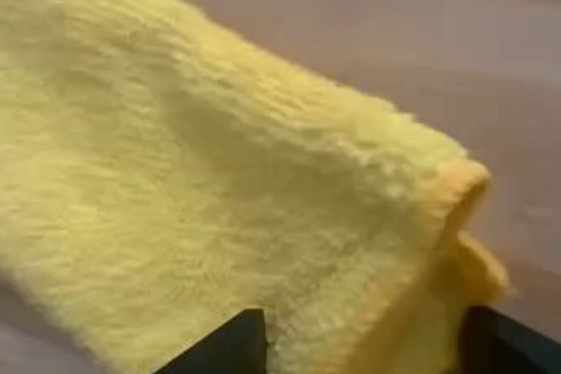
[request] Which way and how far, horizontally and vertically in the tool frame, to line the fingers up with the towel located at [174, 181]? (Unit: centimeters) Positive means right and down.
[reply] (-4.4, -2.4)
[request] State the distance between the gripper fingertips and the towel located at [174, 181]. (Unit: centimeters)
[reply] 5.6
